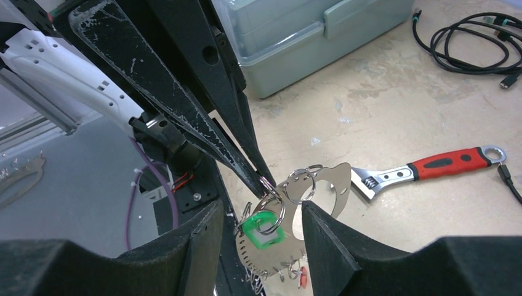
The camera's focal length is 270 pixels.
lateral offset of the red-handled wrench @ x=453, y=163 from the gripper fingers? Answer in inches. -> 11.0 inches right
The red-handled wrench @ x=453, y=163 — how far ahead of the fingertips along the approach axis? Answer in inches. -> 6.8 inches
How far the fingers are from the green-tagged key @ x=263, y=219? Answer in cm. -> 2.2 centimeters
